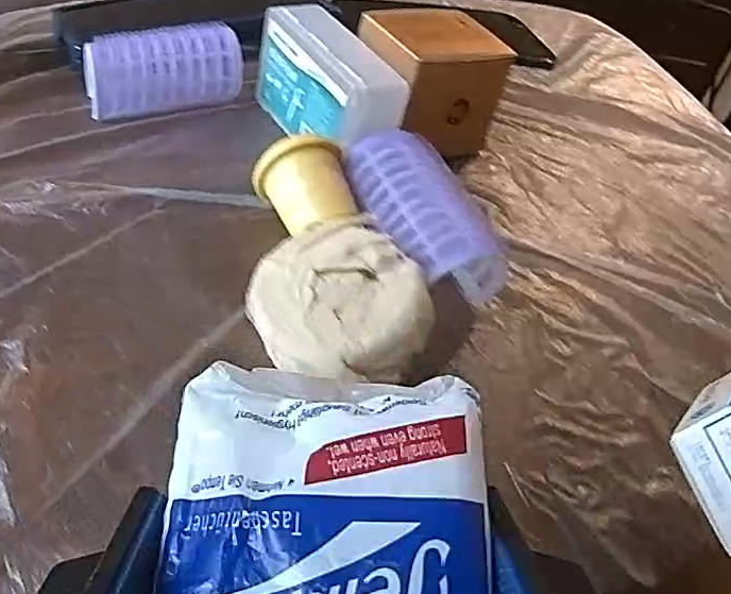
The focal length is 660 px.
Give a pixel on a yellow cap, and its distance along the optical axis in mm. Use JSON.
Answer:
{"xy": [304, 179], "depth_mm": 223}

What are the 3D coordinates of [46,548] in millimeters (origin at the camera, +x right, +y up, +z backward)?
(-81, -64, -145)

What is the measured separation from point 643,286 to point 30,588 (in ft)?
0.825

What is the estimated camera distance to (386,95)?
0.234 metres

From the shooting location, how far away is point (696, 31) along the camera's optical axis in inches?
62.88

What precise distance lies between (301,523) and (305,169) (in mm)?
159

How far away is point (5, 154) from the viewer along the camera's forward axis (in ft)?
0.781

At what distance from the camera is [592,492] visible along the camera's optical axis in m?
0.192

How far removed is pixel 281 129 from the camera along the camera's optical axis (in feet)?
0.924

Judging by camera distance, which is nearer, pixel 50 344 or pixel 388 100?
pixel 50 344

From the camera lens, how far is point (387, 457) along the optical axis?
0.298 ft

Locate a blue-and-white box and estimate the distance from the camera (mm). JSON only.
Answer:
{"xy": [325, 72], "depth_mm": 236}

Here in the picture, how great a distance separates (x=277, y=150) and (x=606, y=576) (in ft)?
0.576

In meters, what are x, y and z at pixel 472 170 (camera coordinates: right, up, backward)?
(0.048, 0.057, -0.289)

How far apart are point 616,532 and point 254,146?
0.203 metres

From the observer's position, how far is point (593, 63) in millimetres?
412

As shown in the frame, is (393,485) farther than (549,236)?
No

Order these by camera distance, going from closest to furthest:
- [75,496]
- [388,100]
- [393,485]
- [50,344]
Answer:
[393,485] → [75,496] → [50,344] → [388,100]

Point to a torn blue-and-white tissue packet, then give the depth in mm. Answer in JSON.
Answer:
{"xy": [320, 540], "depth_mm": 84}

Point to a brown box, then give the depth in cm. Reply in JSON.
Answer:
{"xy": [442, 78], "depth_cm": 25.5}

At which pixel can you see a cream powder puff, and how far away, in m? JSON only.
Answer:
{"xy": [341, 306], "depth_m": 0.189}

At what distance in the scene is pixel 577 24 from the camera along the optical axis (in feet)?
1.509
